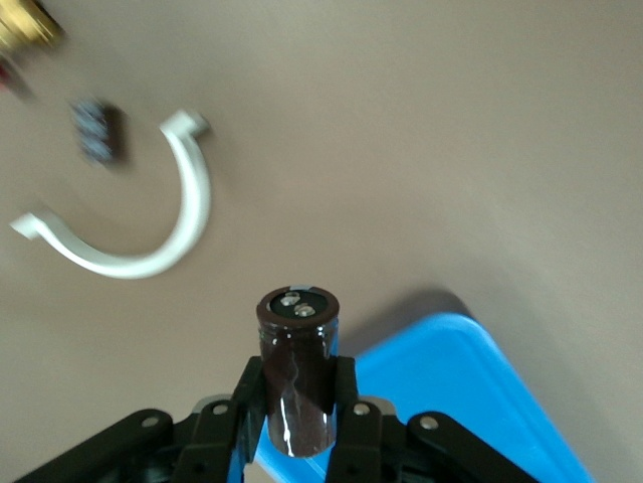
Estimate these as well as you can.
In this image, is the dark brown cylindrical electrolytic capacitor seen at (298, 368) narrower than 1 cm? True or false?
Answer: false
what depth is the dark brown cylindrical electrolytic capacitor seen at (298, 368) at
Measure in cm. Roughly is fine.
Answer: about 13 cm
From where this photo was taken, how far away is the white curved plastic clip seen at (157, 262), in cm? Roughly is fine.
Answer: about 34 cm
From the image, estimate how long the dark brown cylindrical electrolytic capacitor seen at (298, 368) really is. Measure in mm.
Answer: about 65 mm
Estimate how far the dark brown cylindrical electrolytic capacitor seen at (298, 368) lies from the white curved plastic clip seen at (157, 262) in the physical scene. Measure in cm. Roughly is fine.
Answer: about 25 cm
